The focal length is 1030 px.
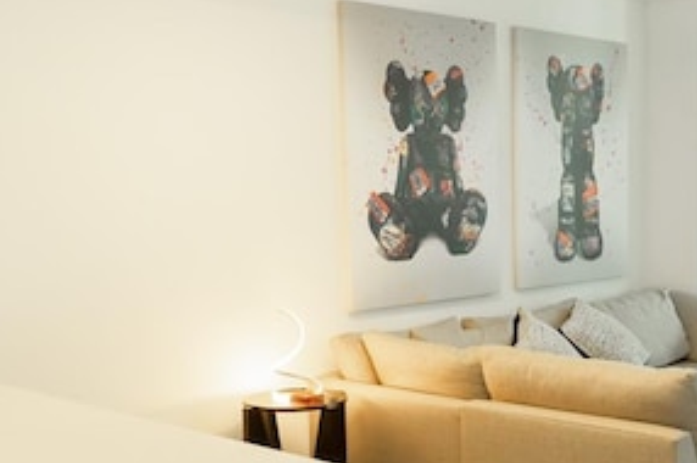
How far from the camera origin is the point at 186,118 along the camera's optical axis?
414cm

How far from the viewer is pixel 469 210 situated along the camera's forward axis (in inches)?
206

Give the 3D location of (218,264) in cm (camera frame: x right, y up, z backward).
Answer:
(-53, -14, -424)

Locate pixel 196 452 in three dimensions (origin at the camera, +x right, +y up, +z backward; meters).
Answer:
(-0.31, -0.45, -2.12)

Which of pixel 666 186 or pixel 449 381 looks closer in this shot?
pixel 449 381

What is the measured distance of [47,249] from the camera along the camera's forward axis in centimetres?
374

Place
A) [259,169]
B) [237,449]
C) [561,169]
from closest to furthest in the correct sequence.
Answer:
[237,449], [259,169], [561,169]

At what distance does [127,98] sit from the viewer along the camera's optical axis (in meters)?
3.96

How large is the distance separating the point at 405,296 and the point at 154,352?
1.38 meters

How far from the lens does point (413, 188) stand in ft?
16.3

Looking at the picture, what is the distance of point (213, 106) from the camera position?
166 inches

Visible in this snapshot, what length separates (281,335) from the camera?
446 centimetres

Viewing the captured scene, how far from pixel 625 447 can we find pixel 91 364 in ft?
6.37

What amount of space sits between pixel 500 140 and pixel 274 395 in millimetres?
2019

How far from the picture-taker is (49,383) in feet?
12.2

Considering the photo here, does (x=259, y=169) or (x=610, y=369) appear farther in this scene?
(x=259, y=169)

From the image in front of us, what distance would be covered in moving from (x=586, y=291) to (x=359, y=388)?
220 cm

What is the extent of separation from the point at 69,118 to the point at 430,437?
1808 mm

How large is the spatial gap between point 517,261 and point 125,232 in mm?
2381

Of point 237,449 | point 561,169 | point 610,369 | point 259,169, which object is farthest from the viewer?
point 561,169

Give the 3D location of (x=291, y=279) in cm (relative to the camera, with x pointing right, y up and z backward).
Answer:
(-24, -21, -449)

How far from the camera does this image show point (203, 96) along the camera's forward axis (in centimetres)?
419

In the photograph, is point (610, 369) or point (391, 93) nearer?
point (610, 369)
